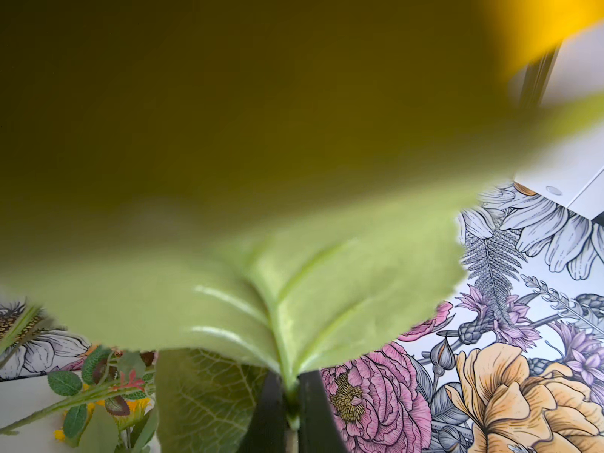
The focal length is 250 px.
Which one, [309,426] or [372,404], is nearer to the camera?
[309,426]

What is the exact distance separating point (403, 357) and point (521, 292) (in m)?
0.288

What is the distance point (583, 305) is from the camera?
0.508 m

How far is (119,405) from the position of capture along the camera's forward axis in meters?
0.248

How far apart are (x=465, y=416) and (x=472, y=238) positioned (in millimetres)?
362

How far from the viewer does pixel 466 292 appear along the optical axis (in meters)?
0.607

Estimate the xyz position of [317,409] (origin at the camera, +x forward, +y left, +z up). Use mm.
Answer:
(67, -4, -44)

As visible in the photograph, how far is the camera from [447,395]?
0.583m

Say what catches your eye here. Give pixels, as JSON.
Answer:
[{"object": "big leaf", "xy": [291, 282]}]

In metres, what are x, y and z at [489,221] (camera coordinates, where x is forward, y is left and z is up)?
(0.613, -0.439, 0.013)

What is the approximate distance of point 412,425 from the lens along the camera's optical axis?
0.603 m

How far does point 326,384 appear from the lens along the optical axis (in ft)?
2.361

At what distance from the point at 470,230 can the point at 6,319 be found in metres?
0.941

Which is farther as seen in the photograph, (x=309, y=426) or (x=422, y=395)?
(x=422, y=395)

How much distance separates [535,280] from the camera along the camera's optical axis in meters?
0.550

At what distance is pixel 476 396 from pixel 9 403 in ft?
3.004

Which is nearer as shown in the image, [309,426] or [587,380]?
[309,426]

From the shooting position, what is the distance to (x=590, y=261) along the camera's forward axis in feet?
1.691
